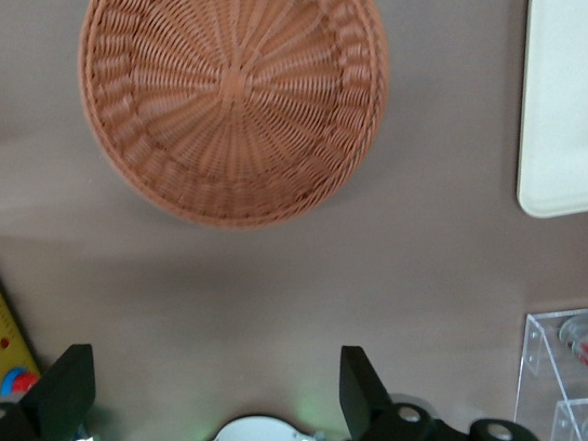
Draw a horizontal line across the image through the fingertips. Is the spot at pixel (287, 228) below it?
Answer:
No.
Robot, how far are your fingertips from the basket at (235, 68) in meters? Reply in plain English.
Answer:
About 0.339 meters from the basket.
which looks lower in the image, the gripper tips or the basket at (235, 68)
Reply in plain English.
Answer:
In the image, the gripper tips appear lower than the basket at (235, 68).
